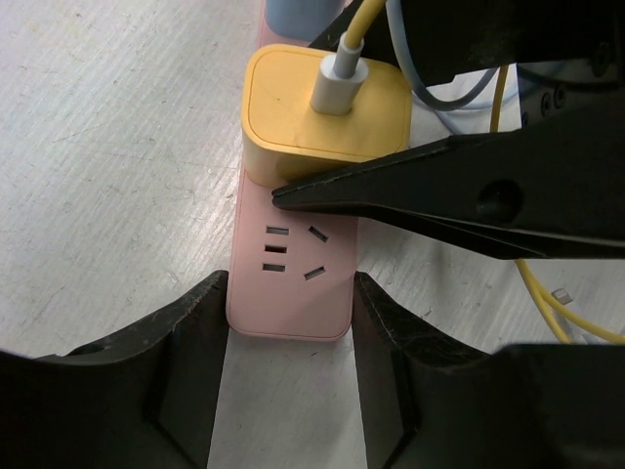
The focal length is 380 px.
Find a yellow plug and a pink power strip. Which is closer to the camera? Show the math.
Yellow plug: at (294, 142), depth ≈ 9.4 cm
Pink power strip: at (294, 259), depth ≈ 13.2 cm
Depths: 9.4 < 13.2
Answer: yellow plug
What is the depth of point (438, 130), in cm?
17.6
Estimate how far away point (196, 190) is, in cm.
15.6
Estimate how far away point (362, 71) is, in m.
0.082
